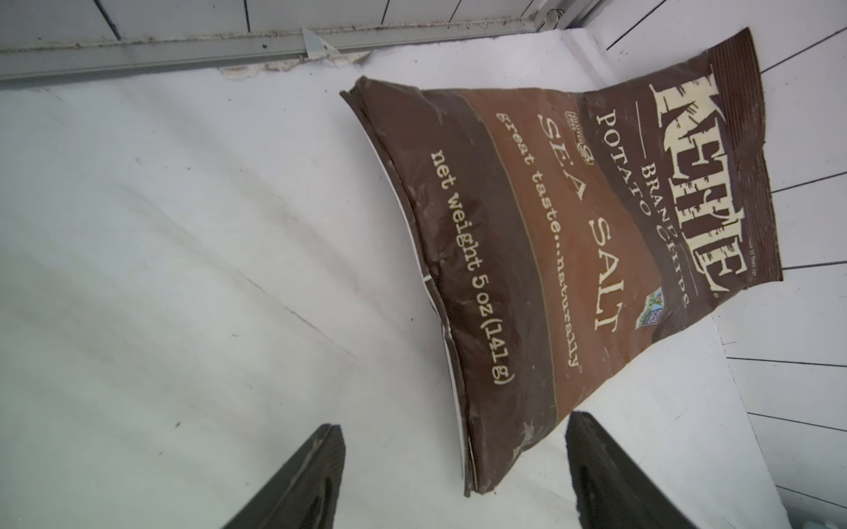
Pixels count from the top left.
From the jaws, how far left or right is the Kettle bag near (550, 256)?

right 2.0in

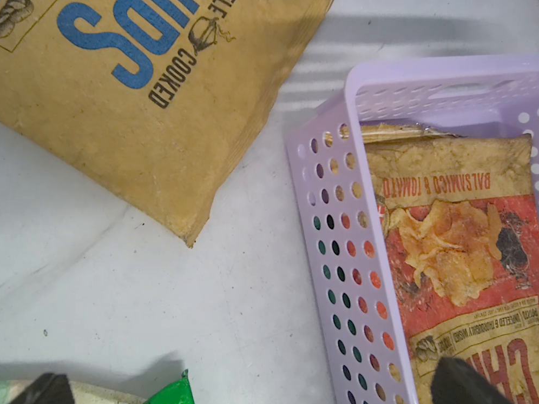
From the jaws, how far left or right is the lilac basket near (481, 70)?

right 5.8in

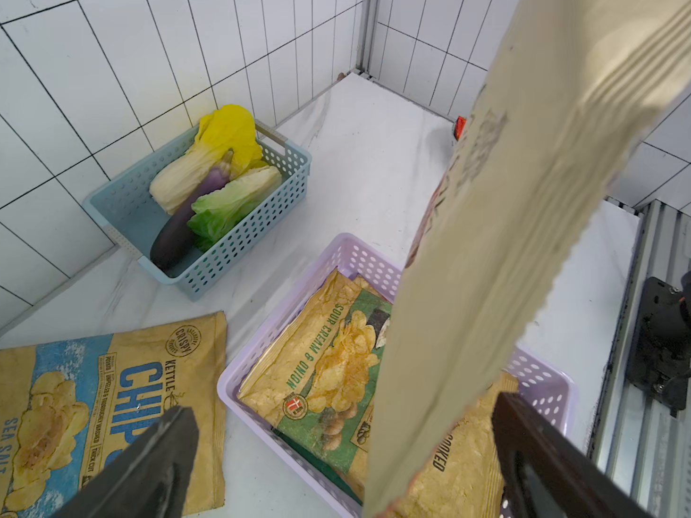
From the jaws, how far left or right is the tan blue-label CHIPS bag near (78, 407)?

left 11.7in

